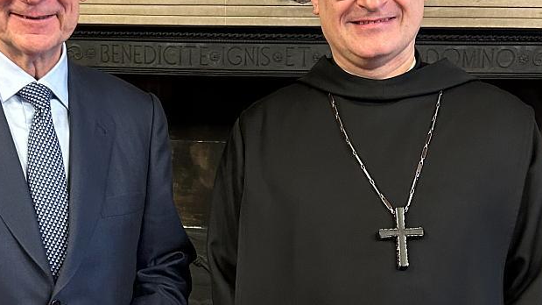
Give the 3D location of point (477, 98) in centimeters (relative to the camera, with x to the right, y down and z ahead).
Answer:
(43, -11, 164)

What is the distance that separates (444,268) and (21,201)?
32.3 inches

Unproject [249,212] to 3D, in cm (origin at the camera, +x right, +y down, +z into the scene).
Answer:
(-4, 13, 163)

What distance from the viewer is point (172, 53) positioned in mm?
2742

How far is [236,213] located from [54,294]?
0.46 m

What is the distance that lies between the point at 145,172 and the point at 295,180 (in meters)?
0.31

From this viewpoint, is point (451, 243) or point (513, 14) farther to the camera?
point (513, 14)

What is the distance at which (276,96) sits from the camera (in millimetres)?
1720

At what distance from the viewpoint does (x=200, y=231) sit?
3422 millimetres

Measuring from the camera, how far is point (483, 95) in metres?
1.64

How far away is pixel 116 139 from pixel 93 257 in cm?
24

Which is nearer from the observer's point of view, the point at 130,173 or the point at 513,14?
the point at 130,173

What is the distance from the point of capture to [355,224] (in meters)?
1.57

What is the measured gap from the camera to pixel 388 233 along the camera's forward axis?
153 centimetres

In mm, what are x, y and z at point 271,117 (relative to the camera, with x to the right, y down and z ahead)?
(-1, -75, 1682)

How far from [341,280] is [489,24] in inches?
54.8

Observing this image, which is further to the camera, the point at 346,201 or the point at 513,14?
the point at 513,14

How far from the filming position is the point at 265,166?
1.64 meters

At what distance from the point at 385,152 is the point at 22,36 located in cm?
75

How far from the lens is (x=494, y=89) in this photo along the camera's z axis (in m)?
1.68

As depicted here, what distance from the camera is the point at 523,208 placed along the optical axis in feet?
5.28
